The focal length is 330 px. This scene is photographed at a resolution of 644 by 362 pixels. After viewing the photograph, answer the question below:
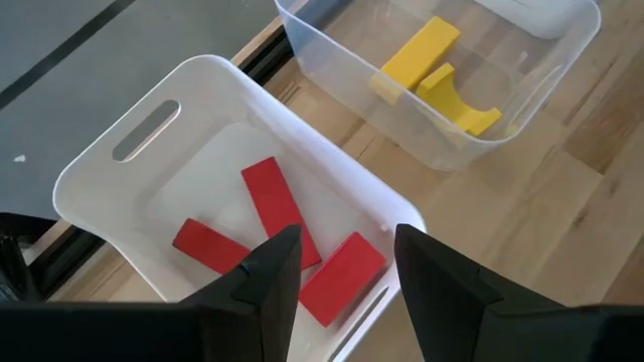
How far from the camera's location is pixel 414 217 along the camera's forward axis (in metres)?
0.181

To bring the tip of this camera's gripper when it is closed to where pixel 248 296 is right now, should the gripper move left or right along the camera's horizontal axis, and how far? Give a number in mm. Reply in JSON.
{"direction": "left", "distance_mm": 24}

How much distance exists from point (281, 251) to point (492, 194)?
23.3 centimetres

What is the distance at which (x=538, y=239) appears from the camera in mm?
251

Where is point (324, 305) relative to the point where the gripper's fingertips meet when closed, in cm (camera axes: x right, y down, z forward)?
(-1.0, 6.1, 10.6)

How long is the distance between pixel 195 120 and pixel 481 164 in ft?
0.769

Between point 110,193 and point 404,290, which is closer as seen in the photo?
point 404,290

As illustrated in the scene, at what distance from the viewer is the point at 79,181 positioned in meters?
0.204

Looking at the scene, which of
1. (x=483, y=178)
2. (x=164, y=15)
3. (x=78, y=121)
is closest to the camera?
(x=483, y=178)

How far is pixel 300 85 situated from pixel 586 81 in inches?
10.03

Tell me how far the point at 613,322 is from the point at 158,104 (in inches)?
9.55

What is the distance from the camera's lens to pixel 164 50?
1.355 m

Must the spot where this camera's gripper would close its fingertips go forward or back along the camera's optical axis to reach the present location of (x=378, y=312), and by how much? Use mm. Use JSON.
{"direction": "forward", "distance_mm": 61}

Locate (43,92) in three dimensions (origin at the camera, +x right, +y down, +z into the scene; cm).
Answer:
(-117.2, -38.5, 134.7)

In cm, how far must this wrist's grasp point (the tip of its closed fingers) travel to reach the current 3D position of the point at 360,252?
11.8

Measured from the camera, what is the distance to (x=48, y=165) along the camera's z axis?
1243 millimetres

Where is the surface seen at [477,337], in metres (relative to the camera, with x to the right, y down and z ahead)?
(0.029, 0.029, 0.061)

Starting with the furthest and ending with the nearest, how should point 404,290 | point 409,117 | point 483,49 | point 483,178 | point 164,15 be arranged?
point 164,15
point 483,49
point 483,178
point 409,117
point 404,290

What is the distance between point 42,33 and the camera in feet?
4.714

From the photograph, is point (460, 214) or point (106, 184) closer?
point (106, 184)

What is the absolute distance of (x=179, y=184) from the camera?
0.273 metres

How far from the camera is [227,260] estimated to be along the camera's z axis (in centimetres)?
24.1

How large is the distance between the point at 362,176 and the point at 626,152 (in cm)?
23.9

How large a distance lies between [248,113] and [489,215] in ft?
0.696

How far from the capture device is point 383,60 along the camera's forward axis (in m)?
0.301

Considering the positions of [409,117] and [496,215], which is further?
[496,215]

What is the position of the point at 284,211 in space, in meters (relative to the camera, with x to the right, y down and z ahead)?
(-0.031, 0.021, 0.250)
